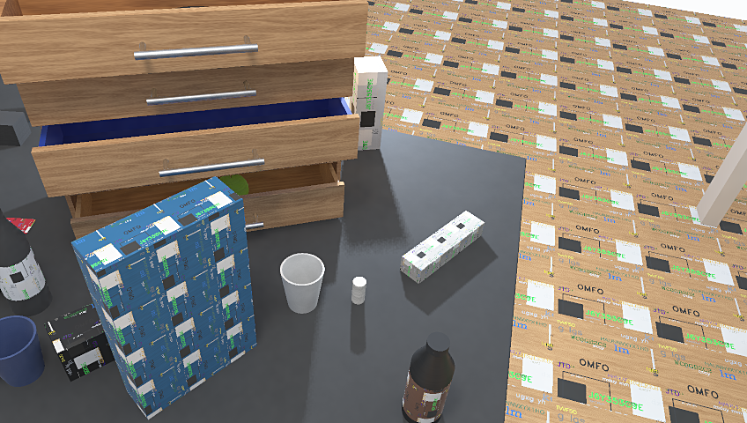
<question>Which is closer to where the photo was taken from, the cylinder at pixel (358, 290) or pixel (195, 181)?</question>
<answer>The cylinder at pixel (358, 290).</answer>
<question>Now determine: the box at pixel (369, 100) or the cup at pixel (302, 273), which is farther from the camera?</question>
<answer>The box.</answer>
<question>Camera distance of pixel (661, 259), in cm?</question>
<answer>Around 249.3 cm.</answer>
<question>Pixel (396, 377) vs pixel (280, 215): is the first one farther from the camera? (yes/no)</question>
<answer>No.</answer>
<question>Along the viewing direction, how far away is pixel (383, 138), in cm?</question>
<answer>Around 138.2 cm.</answer>
<question>What's the range from the camera to pixel (36, 13), in cm?</question>
<answer>Around 83.0 cm.</answer>
